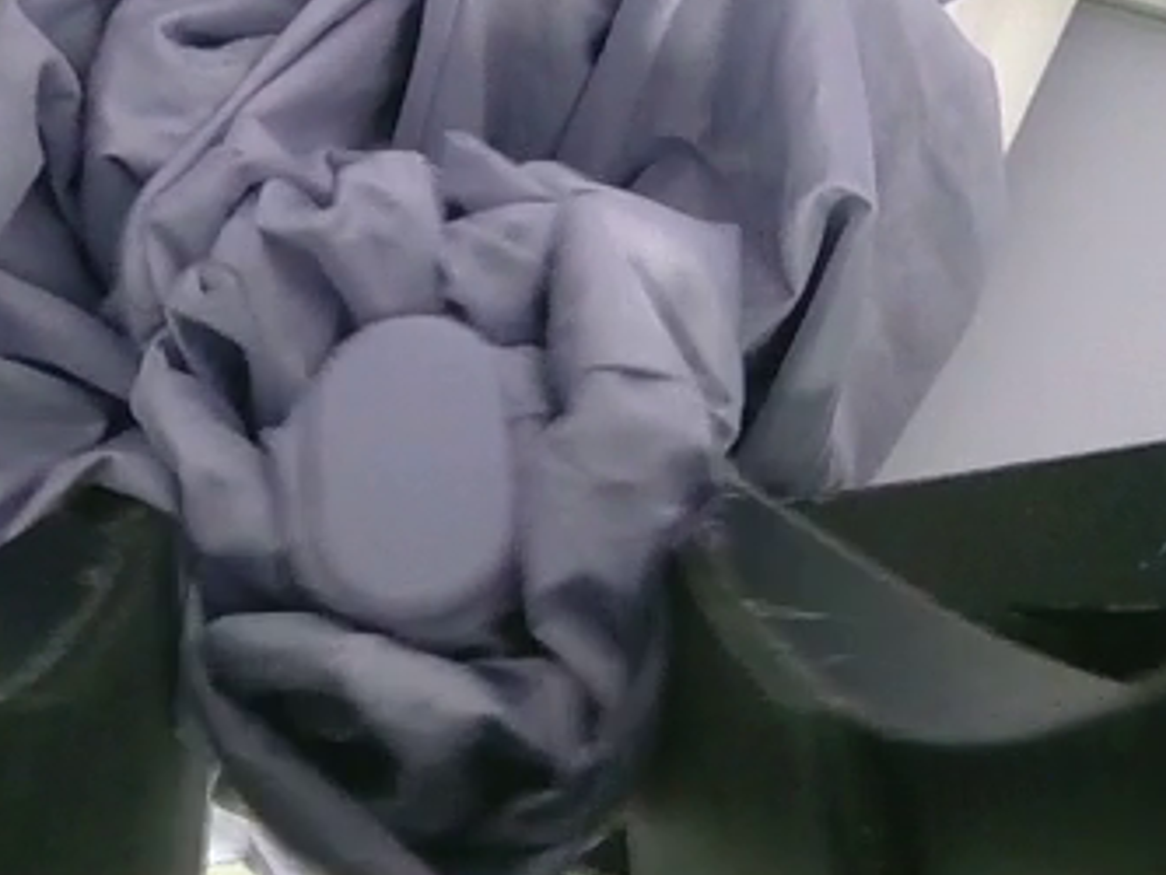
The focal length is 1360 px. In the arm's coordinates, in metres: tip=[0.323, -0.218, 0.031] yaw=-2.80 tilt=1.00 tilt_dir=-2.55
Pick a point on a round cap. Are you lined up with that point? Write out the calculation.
Round cap: pixel (404, 460)
Going straight down, the gripper lands at: (237, 320)
Error right in the picture ≈ -0.028 m (measured in the arm's xy plane; from this camera angle, the point appears right of the landing spot)
Error up in the picture ≈ 0.027 m (measured in the arm's xy plane; from this camera angle, the point appears below the landing spot)
Picture right, in the arm's axes = (cos(yaw), sin(yaw)) = (cos(-2.80), sin(-2.80)) = (-0.942, -0.335)
Picture up, in the arm's axes = (-sin(yaw), cos(yaw)) = (0.335, -0.942)
Move = error right × picture right + error up × picture up = -0.028 × (-0.942, -0.335) + 0.027 × (0.335, -0.942) = (0.035, -0.016) m
New position = tip + move = (0.323, -0.218) + (0.035, -0.016) = (0.358, -0.234) m
Distance to move = √(0.035² + (-0.016)²) = 0.038 m
Lined up (within 0.02 m)? 0.038 ≥ 0.02, so no
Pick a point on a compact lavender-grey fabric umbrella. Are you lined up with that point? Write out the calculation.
Compact lavender-grey fabric umbrella: pixel (467, 215)
Going straight down, the gripper lands at: (237, 320)
Error right in the picture ≈ -0.007 m (measured in the arm's xy plane; from this camera angle, the point appears right of the landing spot)
Error up in the picture ≈ 0.035 m
Picture right, in the arm's axes = (cos(yaw), sin(yaw)) = (cos(-2.80), sin(-2.80)) = (-0.942, -0.335)
Picture up, in the arm's axes = (-sin(yaw), cos(yaw)) = (0.335, -0.942)
Move = error right × picture right + error up × picture up = -0.007 × (-0.942, -0.335) + 0.035 × (0.335, -0.942) = (0.018, -0.031) m
New position = tip + move = (0.323, -0.218) + (0.018, -0.031) = (0.341, -0.249) m
Distance to move = √(0.018² + (-0.031)²) = 0.036 m
Lined up (within 0.02 m)? 0.036 ≥ 0.02, so no
